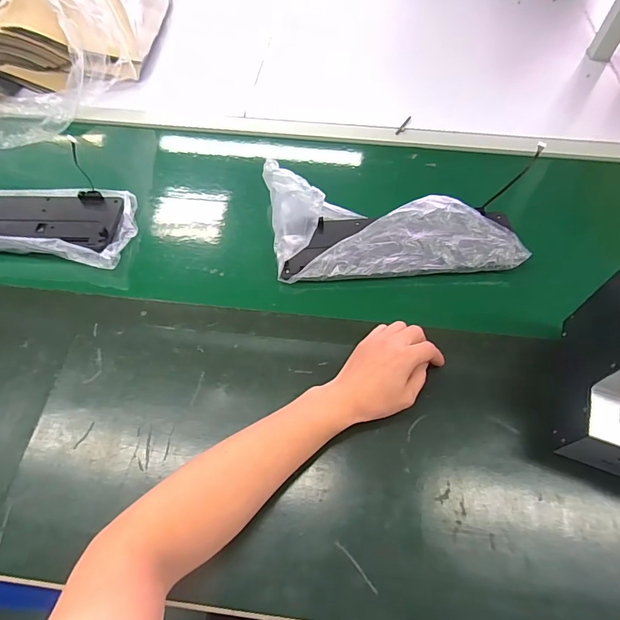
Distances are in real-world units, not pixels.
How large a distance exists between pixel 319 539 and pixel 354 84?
92.3 cm

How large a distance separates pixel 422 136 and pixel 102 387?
0.669 meters

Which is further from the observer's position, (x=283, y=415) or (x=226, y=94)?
(x=226, y=94)

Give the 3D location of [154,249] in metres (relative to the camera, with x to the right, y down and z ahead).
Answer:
(-0.242, -0.095, 0.633)

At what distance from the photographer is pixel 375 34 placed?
3.699ft

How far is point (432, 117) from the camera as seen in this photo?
860 mm

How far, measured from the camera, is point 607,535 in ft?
1.386

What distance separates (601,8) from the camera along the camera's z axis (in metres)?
0.961

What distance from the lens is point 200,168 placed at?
0.733 meters

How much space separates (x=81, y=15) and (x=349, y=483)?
0.833 meters

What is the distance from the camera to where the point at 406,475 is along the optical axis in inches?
17.96

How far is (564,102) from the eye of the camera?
0.887 metres

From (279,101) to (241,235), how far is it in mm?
395

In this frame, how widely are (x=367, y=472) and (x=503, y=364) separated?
0.741 feet

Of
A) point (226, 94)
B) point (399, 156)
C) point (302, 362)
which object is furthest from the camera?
point (226, 94)

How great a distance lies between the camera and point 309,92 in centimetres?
88.3

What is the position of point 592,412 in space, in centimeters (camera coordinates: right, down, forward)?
(28.6, 10.4, 41.1)

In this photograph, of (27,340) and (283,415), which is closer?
(283,415)

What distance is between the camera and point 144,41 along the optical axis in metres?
0.891

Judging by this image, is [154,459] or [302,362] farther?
[302,362]

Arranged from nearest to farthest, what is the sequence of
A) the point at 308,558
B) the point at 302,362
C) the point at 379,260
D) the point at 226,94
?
the point at 308,558
the point at 302,362
the point at 379,260
the point at 226,94

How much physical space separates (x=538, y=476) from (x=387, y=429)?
0.172 metres

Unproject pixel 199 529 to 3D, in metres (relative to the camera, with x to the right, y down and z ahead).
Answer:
(-0.102, 0.202, 0.373)
